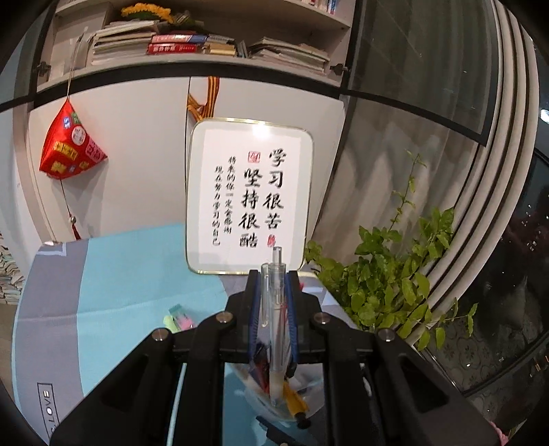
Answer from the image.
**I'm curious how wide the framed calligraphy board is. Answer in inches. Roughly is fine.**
approx. 7 in

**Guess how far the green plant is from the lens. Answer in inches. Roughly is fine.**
approx. 21 in

